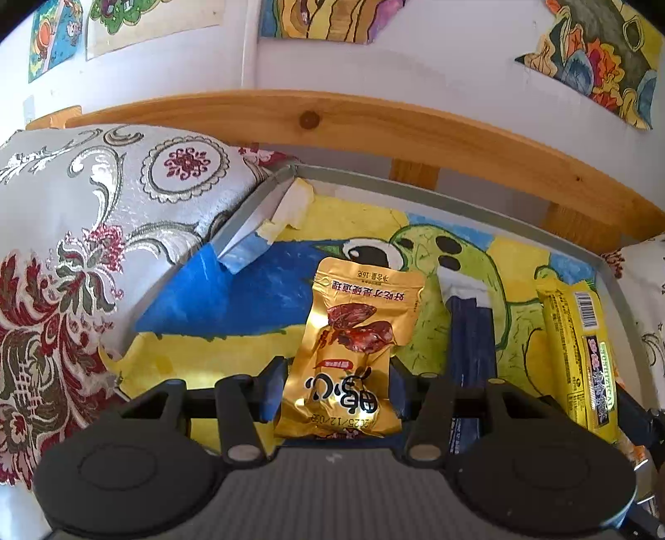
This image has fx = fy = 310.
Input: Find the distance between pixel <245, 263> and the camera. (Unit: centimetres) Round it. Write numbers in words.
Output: Twenty-one centimetres
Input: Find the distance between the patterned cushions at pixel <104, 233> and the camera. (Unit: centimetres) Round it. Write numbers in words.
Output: Sixteen centimetres
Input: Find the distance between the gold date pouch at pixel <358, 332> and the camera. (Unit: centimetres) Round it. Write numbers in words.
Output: Fifteen centimetres
